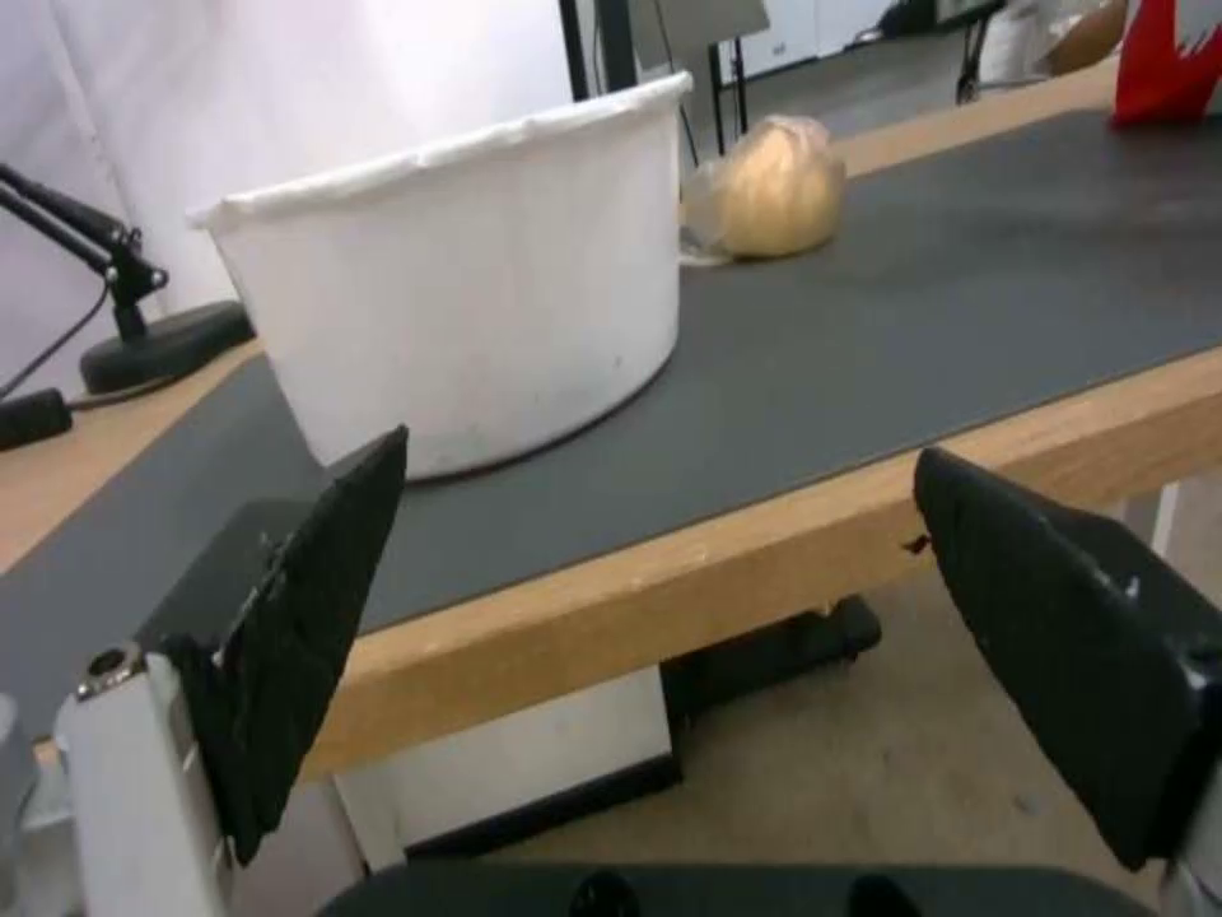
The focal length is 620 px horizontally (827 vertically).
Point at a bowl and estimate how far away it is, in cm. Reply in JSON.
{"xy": [470, 292], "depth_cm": 23.0}
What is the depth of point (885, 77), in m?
2.982
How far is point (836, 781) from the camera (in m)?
1.052
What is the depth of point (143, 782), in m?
0.066
